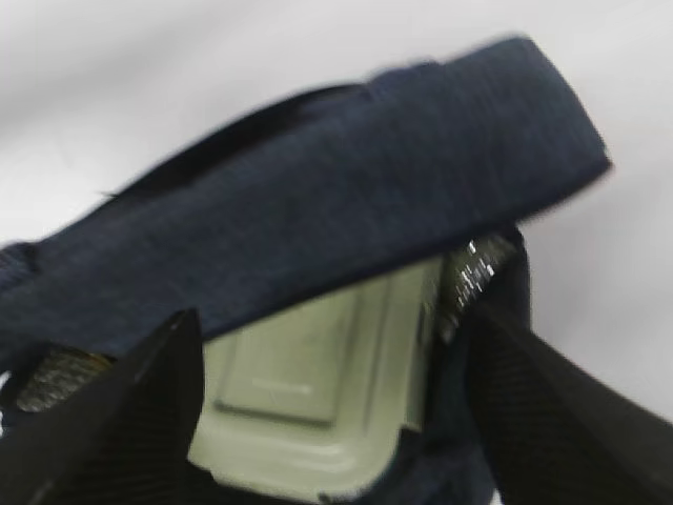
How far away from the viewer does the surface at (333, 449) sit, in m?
0.202 m
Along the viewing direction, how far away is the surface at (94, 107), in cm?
39.0 cm
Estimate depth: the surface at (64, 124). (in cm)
38.8 cm
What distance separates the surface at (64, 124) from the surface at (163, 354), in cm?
35.6 cm
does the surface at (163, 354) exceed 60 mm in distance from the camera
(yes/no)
yes
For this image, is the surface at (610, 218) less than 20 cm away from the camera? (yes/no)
no
